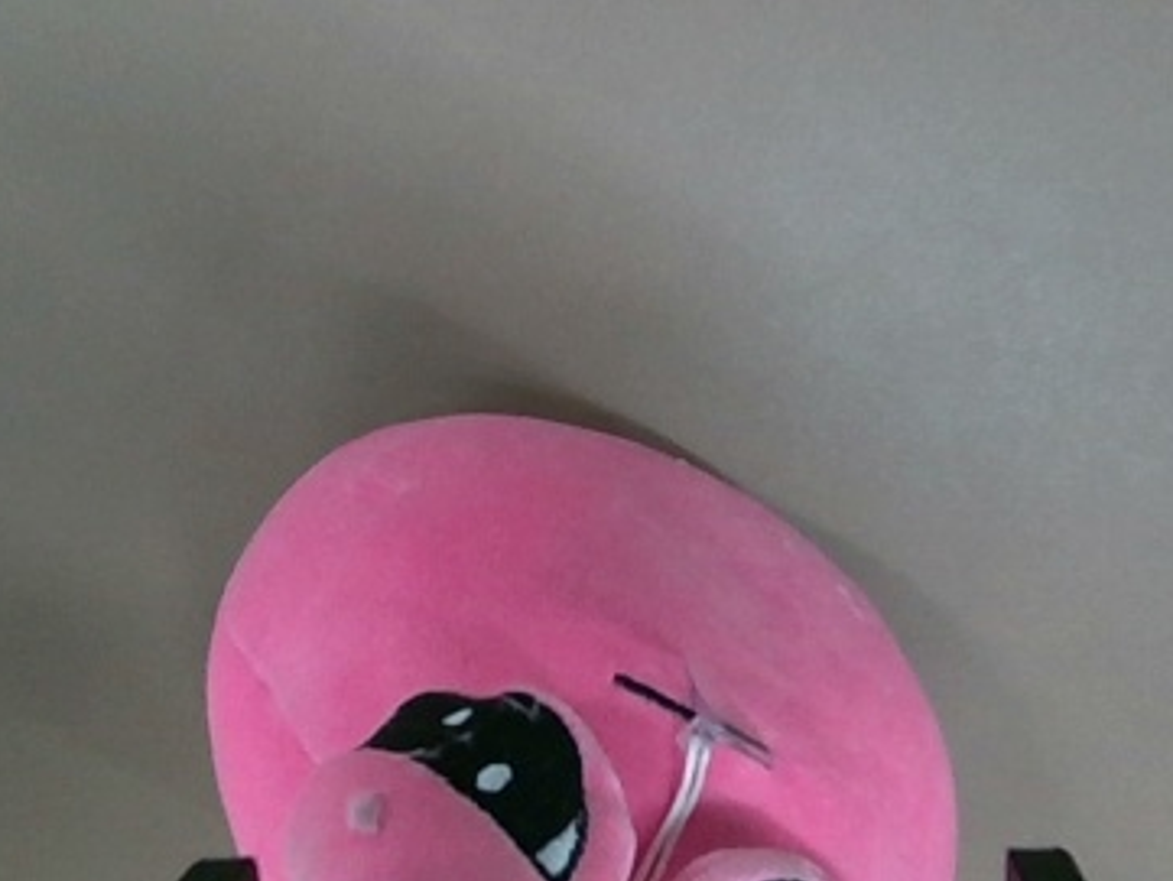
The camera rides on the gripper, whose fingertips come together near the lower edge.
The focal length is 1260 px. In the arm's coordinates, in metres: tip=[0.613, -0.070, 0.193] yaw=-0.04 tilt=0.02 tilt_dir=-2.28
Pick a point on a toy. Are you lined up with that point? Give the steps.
Toy: pixel (586, 768)
Spot straight below the gripper: (657, 719)
Gap right in the image ≈ -0.010 m
Gap up in the image ≈ -0.002 m
Image right, in the arm's axes = (cos(yaw), sin(yaw)) = (cos(-0.04), sin(-0.04)) = (0.999, -0.040)
Image up, in the arm's axes = (-sin(yaw), cos(yaw)) = (0.040, 0.999)
Move = gap right × image right + gap up × image up = -0.010 × (0.999, -0.040) + (-0.002) × (0.040, 0.999) = (-0.010, -0.002) m
New position = tip + move = (0.613, -0.070) + (-0.010, -0.002) = (0.603, -0.072) m
Distance to move = √((-0.010)² + (-0.002)²) = 0.010 m
Lined up (within 0.02 m)? 0.010 < 0.02, so yes
